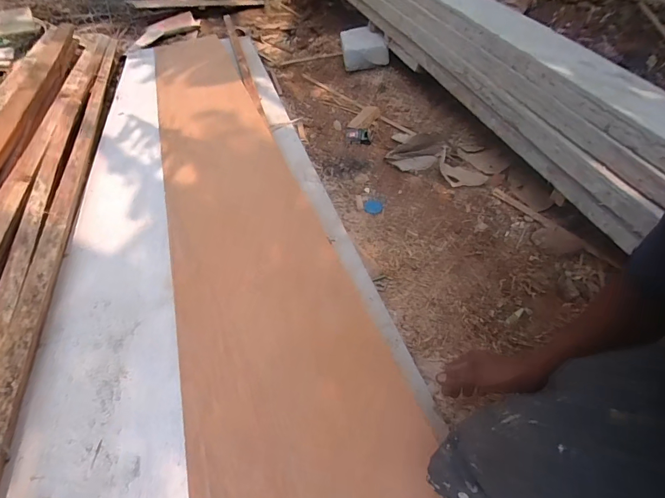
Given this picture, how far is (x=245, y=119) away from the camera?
4.233 feet

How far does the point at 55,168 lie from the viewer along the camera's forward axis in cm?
106.2

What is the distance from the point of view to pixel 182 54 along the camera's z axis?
200.2 centimetres

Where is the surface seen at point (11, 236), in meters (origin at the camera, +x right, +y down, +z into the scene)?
(-0.690, -0.026, 0.820)

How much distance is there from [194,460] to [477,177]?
108.9cm

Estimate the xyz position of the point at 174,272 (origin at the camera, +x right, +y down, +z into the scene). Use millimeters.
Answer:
(-362, 53, 876)

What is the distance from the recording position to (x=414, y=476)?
51.7cm

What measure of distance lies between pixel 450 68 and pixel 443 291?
2.653 ft

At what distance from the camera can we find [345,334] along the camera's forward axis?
2.296ft

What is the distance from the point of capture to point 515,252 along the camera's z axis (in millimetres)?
1020

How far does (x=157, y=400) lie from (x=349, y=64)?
1622 mm

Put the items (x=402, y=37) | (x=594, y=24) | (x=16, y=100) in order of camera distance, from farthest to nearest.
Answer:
1. (x=594, y=24)
2. (x=402, y=37)
3. (x=16, y=100)

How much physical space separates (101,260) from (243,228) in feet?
1.110

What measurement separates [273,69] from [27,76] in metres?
1.084

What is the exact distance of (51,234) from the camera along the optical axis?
0.880 metres

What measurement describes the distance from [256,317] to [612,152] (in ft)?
2.851

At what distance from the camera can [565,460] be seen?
319mm

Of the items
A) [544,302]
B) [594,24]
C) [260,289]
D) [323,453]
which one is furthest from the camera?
[594,24]

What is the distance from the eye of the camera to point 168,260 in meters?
0.904

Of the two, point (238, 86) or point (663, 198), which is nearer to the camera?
point (663, 198)

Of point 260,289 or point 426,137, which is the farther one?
point 426,137

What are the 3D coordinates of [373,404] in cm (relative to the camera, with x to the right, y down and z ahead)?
(6.4, 23.9, 58.7)

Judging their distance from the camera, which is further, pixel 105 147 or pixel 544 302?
pixel 105 147
